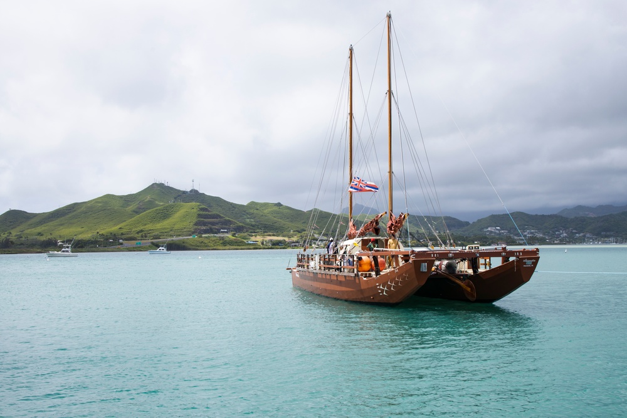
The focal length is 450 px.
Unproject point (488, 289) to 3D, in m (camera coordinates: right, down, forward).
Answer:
(10.91, 5.04, 28.05)

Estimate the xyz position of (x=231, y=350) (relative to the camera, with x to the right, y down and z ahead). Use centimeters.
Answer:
(-342, 592, 1883)

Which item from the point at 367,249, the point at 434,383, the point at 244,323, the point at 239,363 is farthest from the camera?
the point at 367,249

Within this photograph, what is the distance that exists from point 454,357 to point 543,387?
12.3 ft

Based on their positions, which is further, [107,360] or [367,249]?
[367,249]

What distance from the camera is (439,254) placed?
2389cm

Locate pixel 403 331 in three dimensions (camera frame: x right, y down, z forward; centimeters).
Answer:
(421, 575, 2108)

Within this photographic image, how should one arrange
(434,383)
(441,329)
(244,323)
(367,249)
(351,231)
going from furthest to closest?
1. (351,231)
2. (367,249)
3. (244,323)
4. (441,329)
5. (434,383)

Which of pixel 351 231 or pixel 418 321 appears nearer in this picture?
pixel 418 321

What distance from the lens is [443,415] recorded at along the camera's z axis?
1111 cm

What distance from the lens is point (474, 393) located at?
12469mm

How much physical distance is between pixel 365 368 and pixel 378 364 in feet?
2.25

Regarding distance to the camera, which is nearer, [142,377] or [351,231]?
[142,377]

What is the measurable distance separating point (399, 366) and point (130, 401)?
8547 millimetres

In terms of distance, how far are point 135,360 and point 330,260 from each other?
65.8ft

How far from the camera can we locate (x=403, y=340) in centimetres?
1925

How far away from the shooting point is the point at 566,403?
38.3 ft

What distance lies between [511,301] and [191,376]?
2544 cm

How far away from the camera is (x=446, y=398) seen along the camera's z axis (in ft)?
40.2

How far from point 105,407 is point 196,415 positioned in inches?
112

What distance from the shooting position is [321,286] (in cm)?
3338

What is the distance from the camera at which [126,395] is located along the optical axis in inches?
527

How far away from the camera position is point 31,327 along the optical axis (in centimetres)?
2645
